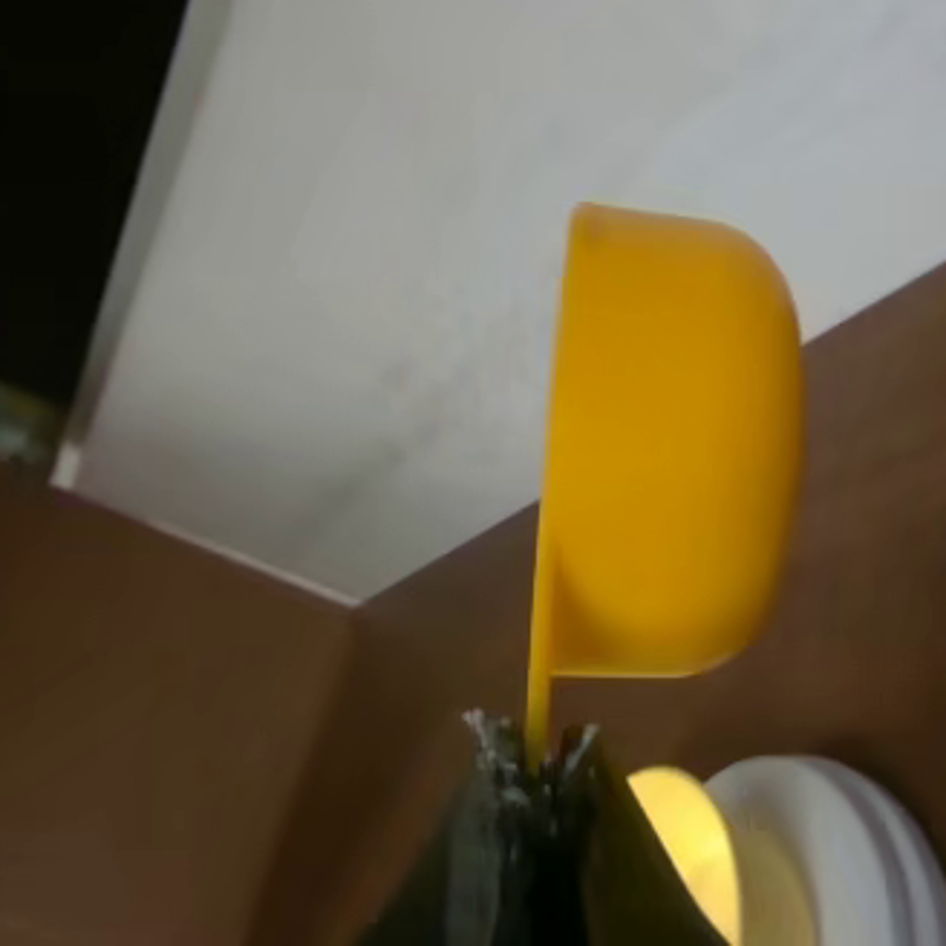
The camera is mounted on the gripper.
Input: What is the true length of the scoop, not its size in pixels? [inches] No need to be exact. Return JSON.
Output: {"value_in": 2}
